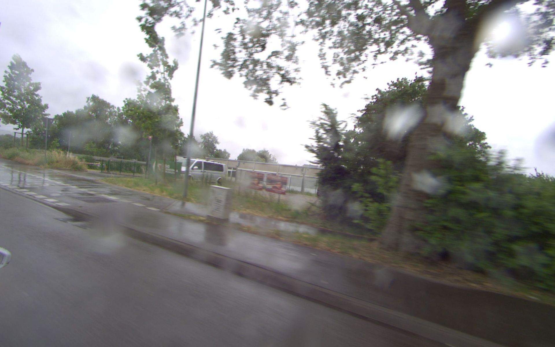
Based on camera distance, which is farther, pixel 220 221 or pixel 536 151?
pixel 220 221

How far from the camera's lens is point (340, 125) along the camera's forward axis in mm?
11798

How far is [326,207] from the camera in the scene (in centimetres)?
1240

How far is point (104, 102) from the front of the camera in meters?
69.2

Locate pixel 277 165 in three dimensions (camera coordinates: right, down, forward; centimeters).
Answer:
(-15, -252, 4736)

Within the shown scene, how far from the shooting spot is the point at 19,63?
2470 cm

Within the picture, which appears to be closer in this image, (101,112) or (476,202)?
(476,202)

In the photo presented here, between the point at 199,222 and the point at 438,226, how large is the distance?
5755mm

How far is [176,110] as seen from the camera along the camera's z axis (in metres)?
15.7

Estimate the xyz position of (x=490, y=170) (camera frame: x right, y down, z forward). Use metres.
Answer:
(3.97, -0.20, 5.34)

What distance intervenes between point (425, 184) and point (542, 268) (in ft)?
7.13

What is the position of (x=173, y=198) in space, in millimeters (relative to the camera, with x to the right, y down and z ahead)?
(-4349, 704, 11828)

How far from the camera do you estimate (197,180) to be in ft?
54.8

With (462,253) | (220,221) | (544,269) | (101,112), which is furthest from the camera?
(101,112)

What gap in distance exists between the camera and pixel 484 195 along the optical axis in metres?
5.08

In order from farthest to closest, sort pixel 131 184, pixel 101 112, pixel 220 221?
1. pixel 101 112
2. pixel 131 184
3. pixel 220 221

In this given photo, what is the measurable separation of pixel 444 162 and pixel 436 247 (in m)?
1.69

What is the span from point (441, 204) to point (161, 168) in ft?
54.5

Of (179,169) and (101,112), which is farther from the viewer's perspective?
(101,112)

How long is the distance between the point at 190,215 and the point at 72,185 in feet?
23.2

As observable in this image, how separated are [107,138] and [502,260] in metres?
79.7

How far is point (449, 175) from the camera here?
5580 millimetres

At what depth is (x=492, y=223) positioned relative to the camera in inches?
189
